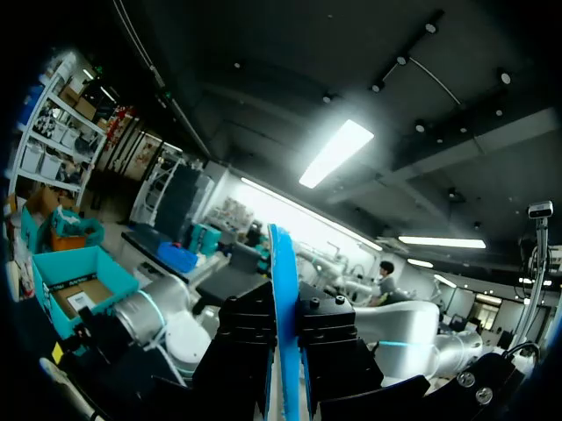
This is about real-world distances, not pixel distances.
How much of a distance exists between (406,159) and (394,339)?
260.9cm

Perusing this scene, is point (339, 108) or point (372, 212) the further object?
point (372, 212)

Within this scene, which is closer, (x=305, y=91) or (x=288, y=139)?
(x=305, y=91)

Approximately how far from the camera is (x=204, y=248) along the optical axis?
1.95 meters

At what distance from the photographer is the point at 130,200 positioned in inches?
139.01

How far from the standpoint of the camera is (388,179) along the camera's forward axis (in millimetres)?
2574

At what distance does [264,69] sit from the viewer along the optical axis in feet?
6.86

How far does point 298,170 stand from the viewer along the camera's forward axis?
4.51 metres

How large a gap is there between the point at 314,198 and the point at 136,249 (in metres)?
4.41

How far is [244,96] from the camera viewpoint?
2805 millimetres

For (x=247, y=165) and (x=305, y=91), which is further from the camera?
(x=247, y=165)

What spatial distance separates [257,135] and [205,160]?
2.33 meters

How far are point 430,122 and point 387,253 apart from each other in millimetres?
4597

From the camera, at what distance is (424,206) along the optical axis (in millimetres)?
2912

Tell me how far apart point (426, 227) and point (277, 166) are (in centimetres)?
413.7

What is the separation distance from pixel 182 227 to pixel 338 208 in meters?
4.17

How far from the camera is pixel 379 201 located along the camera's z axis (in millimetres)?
3845

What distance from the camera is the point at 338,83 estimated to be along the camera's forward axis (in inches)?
72.17

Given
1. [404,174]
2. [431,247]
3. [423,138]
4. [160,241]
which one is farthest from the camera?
[431,247]

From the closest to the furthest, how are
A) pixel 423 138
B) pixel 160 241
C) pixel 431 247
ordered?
pixel 160 241
pixel 423 138
pixel 431 247

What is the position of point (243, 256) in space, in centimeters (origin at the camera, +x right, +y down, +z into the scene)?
(-52.5, 50.4, 221.1)

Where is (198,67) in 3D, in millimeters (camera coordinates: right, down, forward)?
(-1634, -2779, 2335)

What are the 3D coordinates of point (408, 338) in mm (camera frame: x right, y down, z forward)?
(210, 210, 213)
